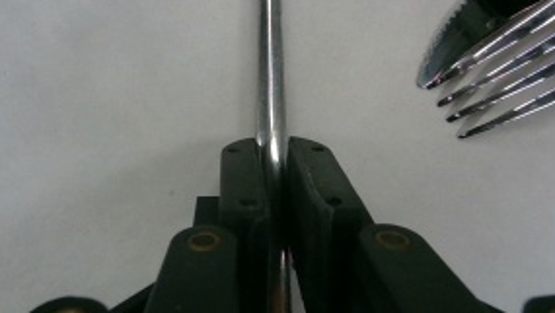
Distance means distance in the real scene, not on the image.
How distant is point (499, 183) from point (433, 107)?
28 mm

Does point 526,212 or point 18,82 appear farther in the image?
point 526,212

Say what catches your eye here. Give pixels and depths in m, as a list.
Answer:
- thin steel handle [269, 57]: 0.112 m

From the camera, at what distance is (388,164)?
0.384 ft

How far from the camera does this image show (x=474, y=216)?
0.120 metres

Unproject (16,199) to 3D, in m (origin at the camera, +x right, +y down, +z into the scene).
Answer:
(-0.065, 0.011, 0.099)

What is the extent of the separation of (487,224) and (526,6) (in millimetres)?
60

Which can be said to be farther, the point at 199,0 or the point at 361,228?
the point at 199,0

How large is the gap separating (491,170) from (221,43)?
82 millimetres

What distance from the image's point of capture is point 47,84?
0.336ft

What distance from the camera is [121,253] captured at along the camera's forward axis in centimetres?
10.3

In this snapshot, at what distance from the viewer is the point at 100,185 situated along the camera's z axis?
0.103 meters

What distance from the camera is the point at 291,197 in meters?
0.090

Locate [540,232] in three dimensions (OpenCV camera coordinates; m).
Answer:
(0.072, 0.021, 0.123)

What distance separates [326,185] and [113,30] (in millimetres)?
70

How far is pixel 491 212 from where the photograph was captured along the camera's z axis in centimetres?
12.1

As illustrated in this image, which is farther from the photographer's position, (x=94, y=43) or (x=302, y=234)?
(x=94, y=43)

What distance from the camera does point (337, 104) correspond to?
116 millimetres
